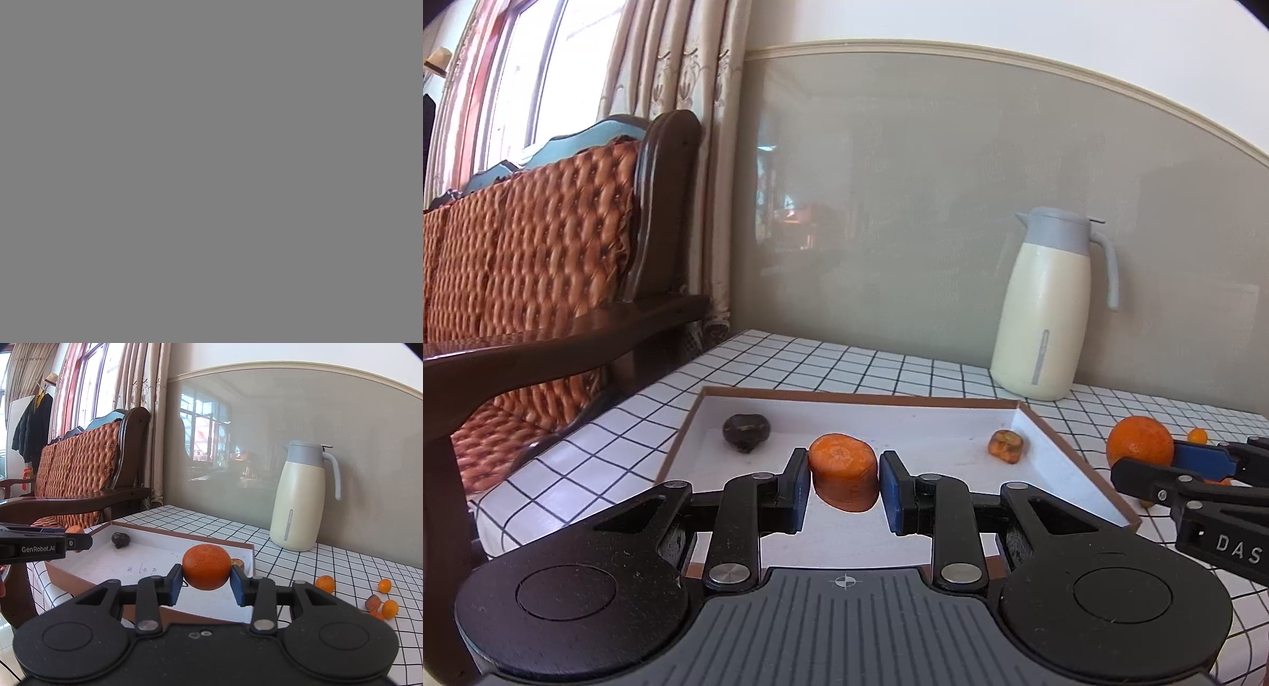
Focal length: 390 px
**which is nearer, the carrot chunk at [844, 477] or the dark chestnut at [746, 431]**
It's the carrot chunk.

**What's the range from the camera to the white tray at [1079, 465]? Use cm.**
Estimated at 29.3 cm.

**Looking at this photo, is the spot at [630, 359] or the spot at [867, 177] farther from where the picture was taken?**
The spot at [867, 177] is the farther one.

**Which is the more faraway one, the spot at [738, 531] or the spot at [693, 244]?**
The spot at [693, 244], it's more distant.

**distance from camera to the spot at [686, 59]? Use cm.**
The depth is 54.1 cm.

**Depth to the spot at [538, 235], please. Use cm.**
Around 56.8 cm.

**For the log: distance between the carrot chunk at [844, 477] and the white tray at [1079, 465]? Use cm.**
It's about 26.5 cm.

